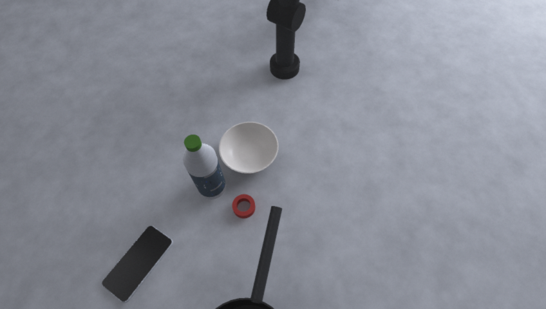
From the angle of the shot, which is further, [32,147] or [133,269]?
[32,147]

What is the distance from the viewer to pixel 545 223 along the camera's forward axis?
716 millimetres

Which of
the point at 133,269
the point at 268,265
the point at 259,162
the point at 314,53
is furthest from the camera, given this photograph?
the point at 314,53

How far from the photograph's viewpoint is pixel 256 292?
1.852 ft

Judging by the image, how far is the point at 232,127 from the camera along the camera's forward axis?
80.2 cm

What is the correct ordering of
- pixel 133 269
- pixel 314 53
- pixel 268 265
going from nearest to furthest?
pixel 268 265 < pixel 133 269 < pixel 314 53

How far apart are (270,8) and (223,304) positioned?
0.646 m

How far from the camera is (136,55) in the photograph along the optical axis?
38.73 inches

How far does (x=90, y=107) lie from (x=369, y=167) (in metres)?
0.766

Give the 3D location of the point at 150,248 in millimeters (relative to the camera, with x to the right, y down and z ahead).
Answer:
(-263, 203, 691)

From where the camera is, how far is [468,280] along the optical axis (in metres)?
0.660

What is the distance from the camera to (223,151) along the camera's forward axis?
0.784 meters

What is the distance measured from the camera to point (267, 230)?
1.967 ft

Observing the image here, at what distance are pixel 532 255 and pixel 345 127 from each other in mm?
488

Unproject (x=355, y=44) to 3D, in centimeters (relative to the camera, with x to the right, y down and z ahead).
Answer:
(25.5, -34.0, 99.4)

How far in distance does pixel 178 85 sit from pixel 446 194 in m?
0.760

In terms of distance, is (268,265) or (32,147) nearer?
(268,265)

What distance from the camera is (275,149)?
2.561ft

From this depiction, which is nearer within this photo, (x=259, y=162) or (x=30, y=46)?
(x=259, y=162)

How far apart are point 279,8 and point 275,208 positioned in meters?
0.467

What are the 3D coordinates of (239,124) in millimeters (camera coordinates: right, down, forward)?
(-85, -75, 806)

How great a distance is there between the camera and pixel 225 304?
55.8cm

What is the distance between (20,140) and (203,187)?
544 millimetres
